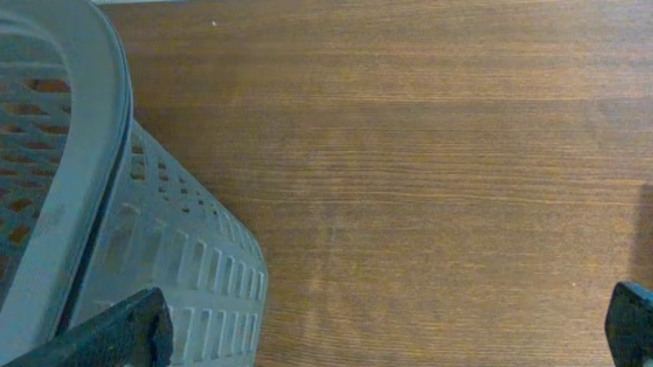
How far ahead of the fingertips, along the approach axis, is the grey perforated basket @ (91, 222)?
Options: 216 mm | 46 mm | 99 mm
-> 46 mm
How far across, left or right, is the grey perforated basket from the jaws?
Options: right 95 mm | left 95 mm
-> left 95 mm
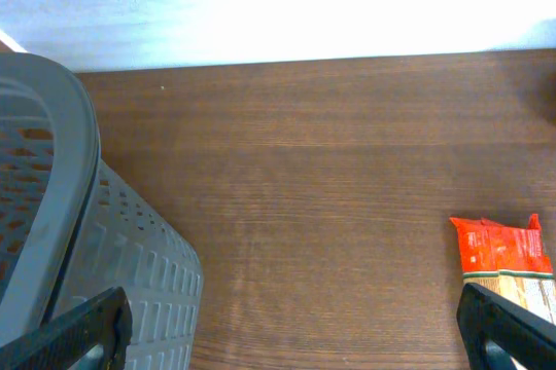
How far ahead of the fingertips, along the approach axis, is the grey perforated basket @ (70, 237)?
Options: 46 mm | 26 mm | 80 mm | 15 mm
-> 46 mm
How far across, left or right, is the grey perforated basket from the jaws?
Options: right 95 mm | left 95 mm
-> left 95 mm
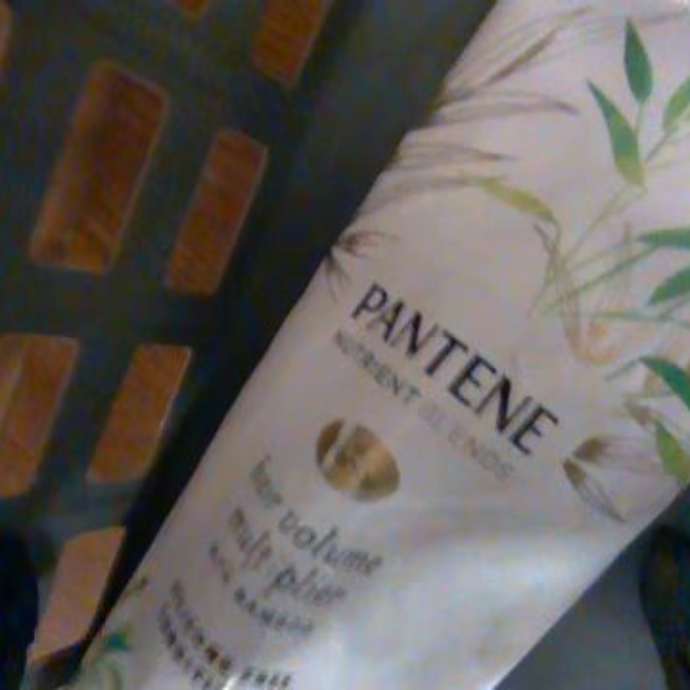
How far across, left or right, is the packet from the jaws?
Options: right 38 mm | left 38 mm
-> right 38 mm
